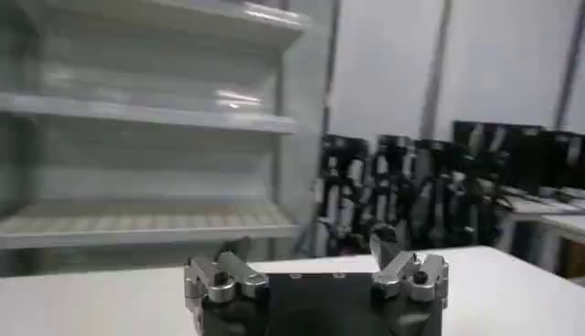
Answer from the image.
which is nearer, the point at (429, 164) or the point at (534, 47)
the point at (429, 164)
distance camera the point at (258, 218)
approx. 3.7 ft
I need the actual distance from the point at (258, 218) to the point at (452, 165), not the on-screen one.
approx. 3.1 ft
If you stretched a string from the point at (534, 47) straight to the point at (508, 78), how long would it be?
approx. 0.9 ft
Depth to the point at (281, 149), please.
approx. 4.6 ft
